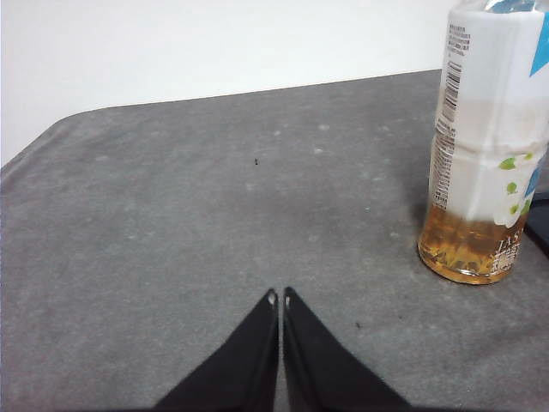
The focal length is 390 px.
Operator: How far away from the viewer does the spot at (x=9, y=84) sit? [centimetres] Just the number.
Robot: 64.0
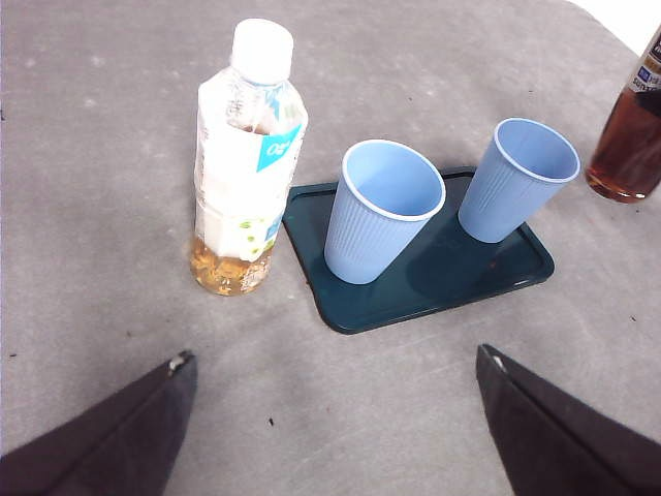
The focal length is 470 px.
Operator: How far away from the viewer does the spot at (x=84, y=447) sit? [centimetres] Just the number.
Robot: 7.8
